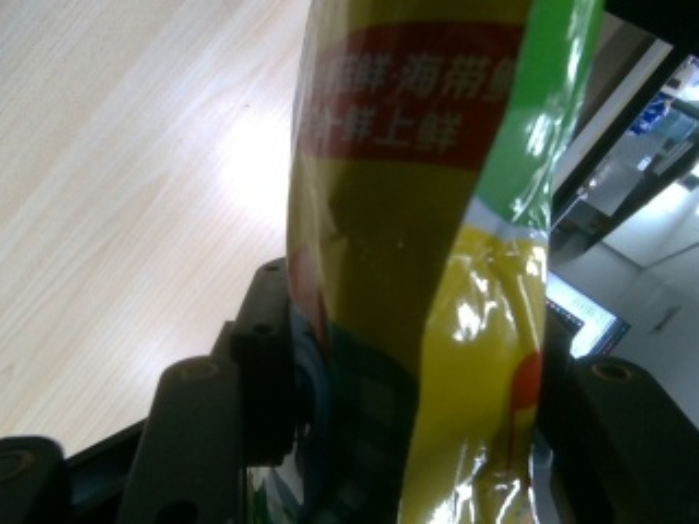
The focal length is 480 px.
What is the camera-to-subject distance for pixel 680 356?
9.717ft

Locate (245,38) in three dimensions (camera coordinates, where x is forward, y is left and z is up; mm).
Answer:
(265, 59, 127)

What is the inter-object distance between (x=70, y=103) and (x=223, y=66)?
3.48 inches

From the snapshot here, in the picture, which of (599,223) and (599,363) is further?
(599,223)

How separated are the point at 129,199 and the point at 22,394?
0.163 m

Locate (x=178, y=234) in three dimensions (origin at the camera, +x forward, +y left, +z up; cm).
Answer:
(33.8, 12.4, 2.0)

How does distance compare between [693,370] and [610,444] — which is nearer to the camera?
[610,444]

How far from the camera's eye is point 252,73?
0.949 ft

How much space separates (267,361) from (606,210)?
319.2cm

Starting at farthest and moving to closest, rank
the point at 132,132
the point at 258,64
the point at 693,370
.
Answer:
the point at 693,370 → the point at 258,64 → the point at 132,132

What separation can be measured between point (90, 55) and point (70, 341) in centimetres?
20.6

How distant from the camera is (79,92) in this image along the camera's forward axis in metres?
0.208

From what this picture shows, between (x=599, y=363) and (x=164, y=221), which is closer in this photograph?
(x=599, y=363)

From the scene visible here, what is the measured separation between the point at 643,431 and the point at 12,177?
250 millimetres

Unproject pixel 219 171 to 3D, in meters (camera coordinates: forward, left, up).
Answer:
(0.328, 0.091, 0.063)

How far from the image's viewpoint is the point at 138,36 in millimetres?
213

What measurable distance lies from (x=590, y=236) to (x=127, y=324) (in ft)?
10.398

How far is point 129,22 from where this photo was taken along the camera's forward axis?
0.673 feet

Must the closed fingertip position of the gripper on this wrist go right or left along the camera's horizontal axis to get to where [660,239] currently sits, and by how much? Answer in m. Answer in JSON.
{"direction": "right", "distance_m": 2.155}

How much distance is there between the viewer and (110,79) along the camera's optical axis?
21.6 cm

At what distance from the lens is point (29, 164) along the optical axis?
0.696 ft

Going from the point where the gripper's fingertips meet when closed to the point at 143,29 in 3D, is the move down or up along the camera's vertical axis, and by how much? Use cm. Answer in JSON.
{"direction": "up", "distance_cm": 11.3}

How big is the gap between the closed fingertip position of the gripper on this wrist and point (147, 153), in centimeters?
20.4

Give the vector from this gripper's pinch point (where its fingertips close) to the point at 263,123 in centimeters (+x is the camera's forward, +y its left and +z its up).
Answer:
(21.8, 6.5, 10.4)

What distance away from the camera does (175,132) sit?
27.1cm

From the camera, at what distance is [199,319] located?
1.505ft

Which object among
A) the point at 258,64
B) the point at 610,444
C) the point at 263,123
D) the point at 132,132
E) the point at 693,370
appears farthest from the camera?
the point at 693,370
